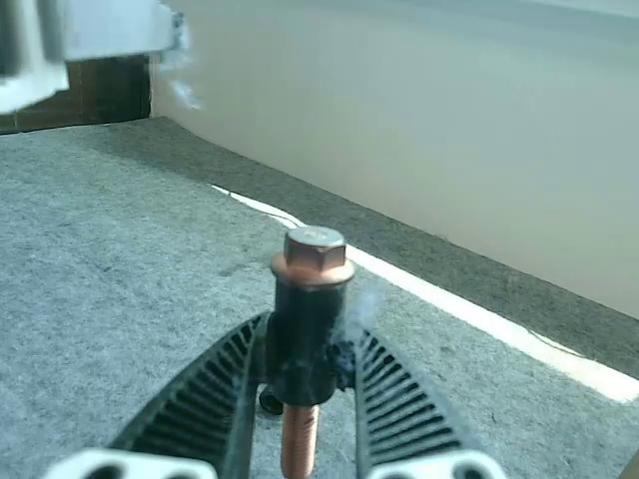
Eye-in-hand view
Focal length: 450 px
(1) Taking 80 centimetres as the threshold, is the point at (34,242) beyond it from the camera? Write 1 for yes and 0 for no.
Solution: 0
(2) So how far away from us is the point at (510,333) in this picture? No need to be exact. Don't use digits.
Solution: Thirty-seven centimetres
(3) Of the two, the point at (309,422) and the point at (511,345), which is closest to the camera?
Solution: The point at (309,422)
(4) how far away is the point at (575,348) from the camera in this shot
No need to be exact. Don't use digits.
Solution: Thirty-seven centimetres
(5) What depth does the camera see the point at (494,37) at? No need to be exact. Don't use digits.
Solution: Forty-two centimetres
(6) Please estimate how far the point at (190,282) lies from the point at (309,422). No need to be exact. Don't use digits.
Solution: Twenty-seven centimetres
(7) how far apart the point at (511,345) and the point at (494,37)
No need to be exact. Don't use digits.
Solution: Twenty-eight centimetres
